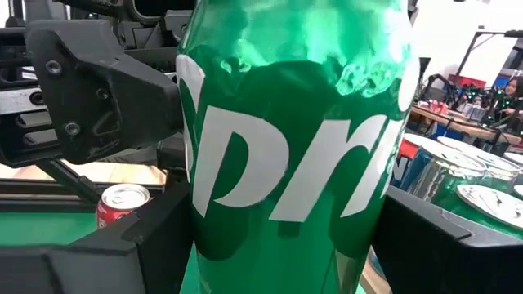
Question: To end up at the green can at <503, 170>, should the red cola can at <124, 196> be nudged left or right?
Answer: right

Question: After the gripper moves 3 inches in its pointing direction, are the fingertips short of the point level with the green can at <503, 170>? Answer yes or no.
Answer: Yes.

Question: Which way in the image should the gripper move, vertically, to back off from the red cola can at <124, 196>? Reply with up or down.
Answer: up

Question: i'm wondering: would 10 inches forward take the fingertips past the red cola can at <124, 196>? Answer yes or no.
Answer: Yes.

